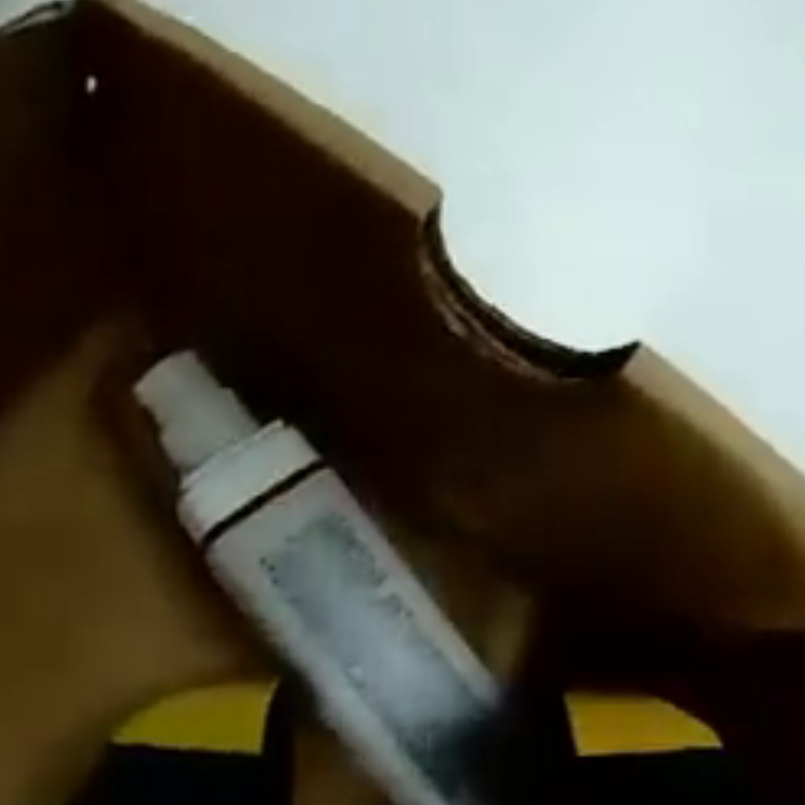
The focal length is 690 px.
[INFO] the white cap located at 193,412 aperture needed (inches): 0.6
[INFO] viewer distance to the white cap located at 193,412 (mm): 120
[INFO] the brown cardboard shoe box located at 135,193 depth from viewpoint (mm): 109
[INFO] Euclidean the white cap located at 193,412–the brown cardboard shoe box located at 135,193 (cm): 4.0
